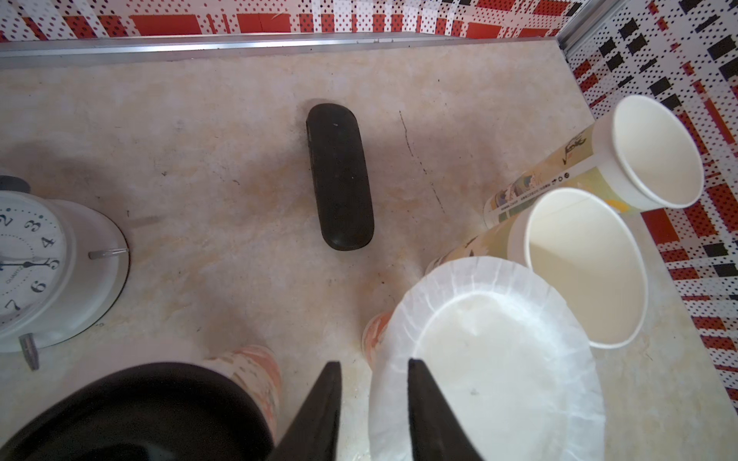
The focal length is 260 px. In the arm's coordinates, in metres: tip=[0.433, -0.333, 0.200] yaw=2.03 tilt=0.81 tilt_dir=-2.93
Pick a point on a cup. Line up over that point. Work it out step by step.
Cup: at (626, 170)
Spot straight below the gripper: (329, 337)
Error right in the picture: about 0.190 m
Error up in the picture: about 0.110 m
Picture right, in the arm's axes = (cos(yaw), sin(yaw)) = (cos(2.03), sin(2.03)) = (-0.443, 0.896)
Picture up, in the arm's axes = (-sin(yaw), cos(yaw)) = (-0.896, -0.443)
Move = error right * picture right + error up * picture up = 0.190 * (-0.443, 0.896) + 0.110 * (-0.896, -0.443) = (-0.183, 0.122) m
Target = tip + move = (0.433, -0.333) + (-0.183, 0.122) = (0.250, -0.211) m
Distance to move = sqrt((-0.183)^2 + 0.122^2) = 0.220 m
Lined up already (within 0.02 m)? 0.220 >= 0.02, so no
